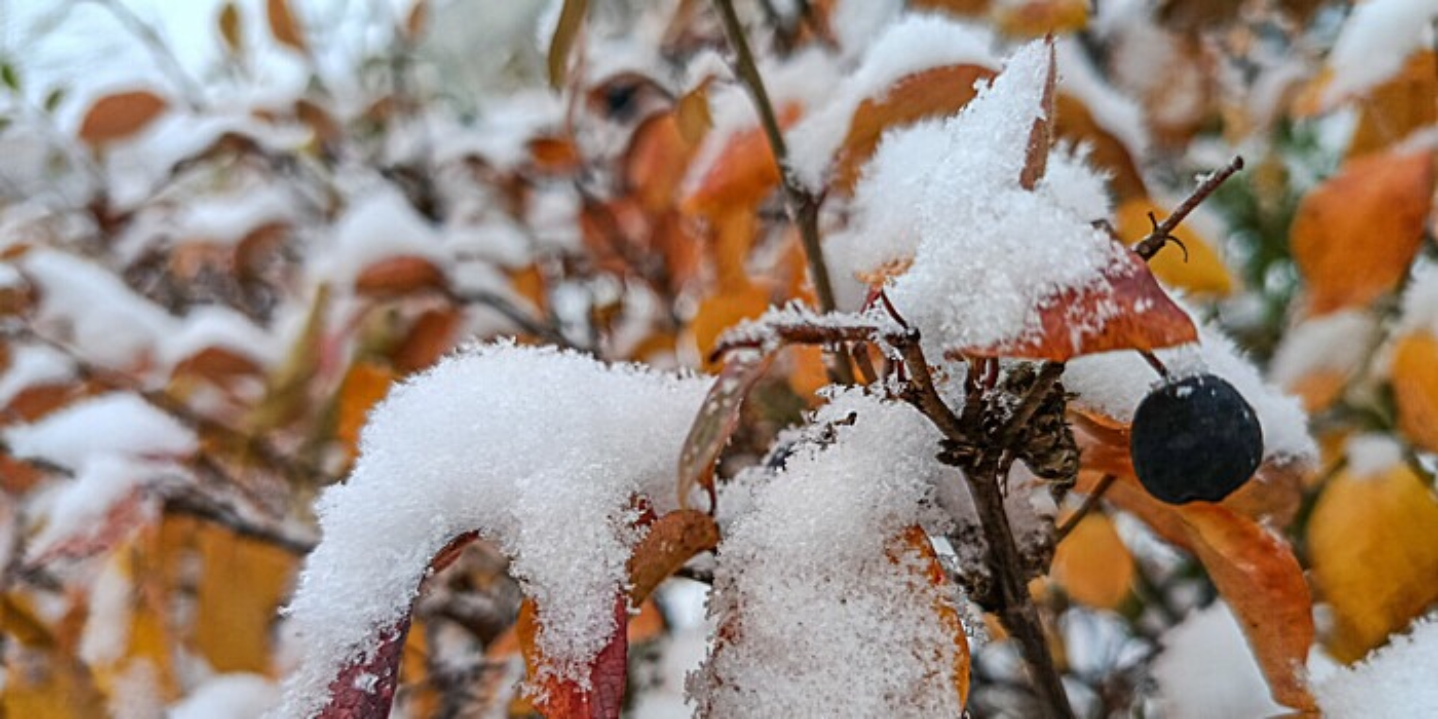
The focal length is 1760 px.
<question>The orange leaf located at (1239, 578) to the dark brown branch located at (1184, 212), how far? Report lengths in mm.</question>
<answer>37</answer>
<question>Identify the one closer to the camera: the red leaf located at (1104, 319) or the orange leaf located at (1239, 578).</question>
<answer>red leaf</answer>
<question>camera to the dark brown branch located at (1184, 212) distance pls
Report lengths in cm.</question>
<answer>10.7</answer>
